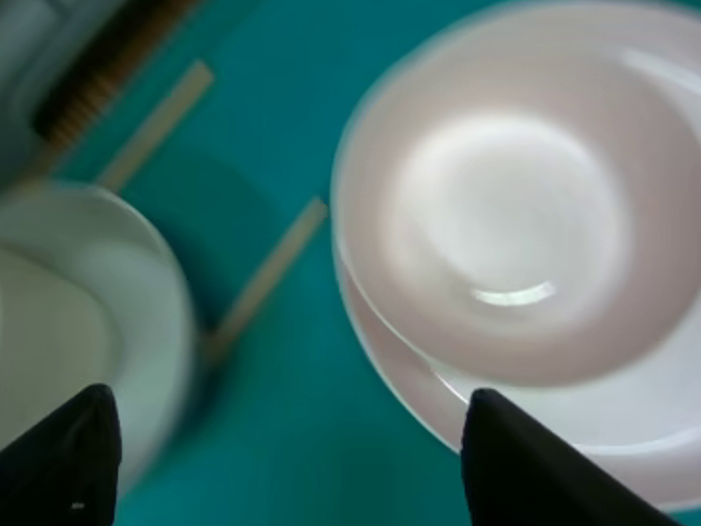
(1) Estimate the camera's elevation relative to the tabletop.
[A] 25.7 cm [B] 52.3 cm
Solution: [A] 25.7 cm
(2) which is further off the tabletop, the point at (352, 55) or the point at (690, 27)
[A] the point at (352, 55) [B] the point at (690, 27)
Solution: [B] the point at (690, 27)
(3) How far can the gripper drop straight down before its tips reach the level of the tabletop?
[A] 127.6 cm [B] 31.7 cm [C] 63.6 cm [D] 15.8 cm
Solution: [D] 15.8 cm
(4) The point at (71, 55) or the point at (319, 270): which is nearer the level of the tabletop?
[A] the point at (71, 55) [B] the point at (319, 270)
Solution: [B] the point at (319, 270)
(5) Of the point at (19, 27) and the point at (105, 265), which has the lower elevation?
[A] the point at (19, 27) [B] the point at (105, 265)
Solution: [B] the point at (105, 265)
